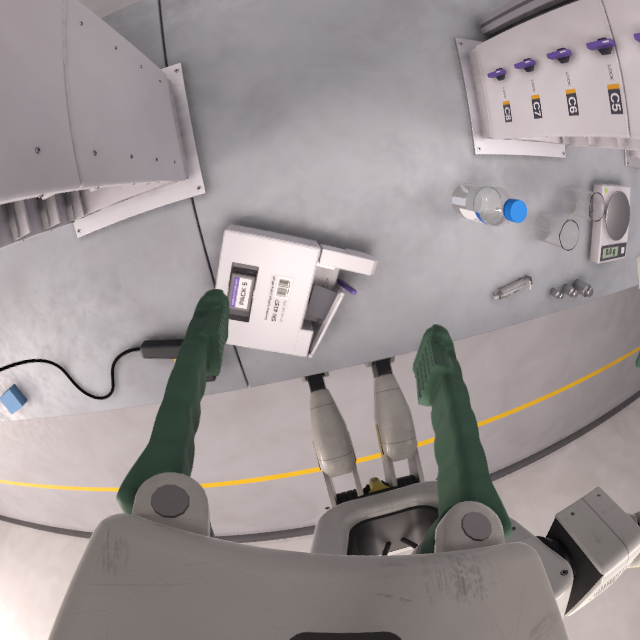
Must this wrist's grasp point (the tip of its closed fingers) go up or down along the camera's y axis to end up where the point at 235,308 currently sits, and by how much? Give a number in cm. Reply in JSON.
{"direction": "up", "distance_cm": 2.7}

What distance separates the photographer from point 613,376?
211.6 cm

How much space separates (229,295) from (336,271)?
19.8 cm

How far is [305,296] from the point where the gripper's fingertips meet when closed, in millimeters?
376

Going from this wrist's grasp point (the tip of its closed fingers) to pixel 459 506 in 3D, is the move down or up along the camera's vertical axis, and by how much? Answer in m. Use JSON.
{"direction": "down", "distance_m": 0.042}

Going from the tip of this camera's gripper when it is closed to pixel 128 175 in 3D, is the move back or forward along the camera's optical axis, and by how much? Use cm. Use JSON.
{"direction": "forward", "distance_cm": 8.3}

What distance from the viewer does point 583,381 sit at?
6.633ft

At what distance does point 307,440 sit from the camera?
178.4 cm

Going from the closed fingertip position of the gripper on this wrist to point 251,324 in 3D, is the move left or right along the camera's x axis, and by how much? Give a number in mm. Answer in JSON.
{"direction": "left", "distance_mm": 125}

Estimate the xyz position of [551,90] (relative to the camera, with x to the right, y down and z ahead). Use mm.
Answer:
(340, -337, 293)

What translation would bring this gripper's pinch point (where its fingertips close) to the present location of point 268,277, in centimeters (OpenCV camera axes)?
(-8.9, -7.8, 34.9)

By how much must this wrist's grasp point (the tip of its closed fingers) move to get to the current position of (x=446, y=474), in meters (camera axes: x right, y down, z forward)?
(0.041, 0.046, -0.081)

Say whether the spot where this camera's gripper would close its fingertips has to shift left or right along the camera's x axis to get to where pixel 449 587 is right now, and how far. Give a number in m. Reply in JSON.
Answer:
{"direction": "right", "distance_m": 0.021}

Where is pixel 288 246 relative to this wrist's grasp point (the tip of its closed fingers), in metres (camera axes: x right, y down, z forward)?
(-0.054, -0.127, 0.331)

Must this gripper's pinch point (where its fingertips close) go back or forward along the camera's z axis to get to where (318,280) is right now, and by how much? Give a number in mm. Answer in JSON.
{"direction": "forward", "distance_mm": 407}

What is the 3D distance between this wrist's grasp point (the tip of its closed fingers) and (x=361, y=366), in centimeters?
146.3

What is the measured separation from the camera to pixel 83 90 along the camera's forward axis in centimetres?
16.6

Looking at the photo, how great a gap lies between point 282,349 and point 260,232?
215 mm

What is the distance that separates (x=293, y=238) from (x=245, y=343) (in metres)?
0.207

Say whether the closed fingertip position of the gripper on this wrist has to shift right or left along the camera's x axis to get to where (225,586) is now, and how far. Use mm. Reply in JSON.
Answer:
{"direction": "left", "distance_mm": 19}
